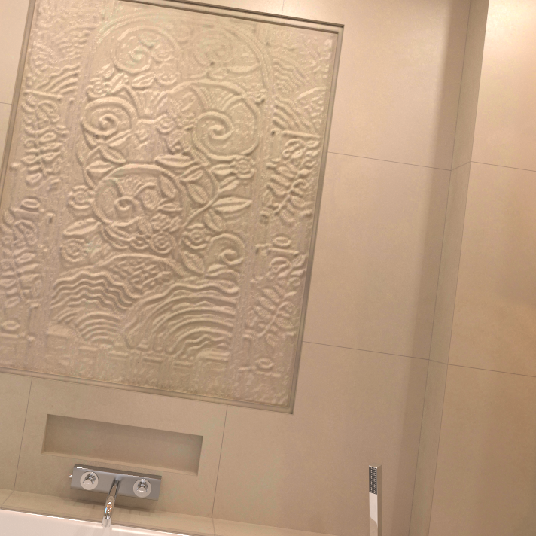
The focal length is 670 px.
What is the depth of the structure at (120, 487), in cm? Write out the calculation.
Edges: (70, 486), (158, 498)
True span ≈ 26.6 cm
Span in the image = sqrt((158 - 70)^2 + (498 - 486)^2) = 89 px
Distance from the camera = focal length * true span / span in the image = 670 * 26.6 / 89 = 200.2 cm
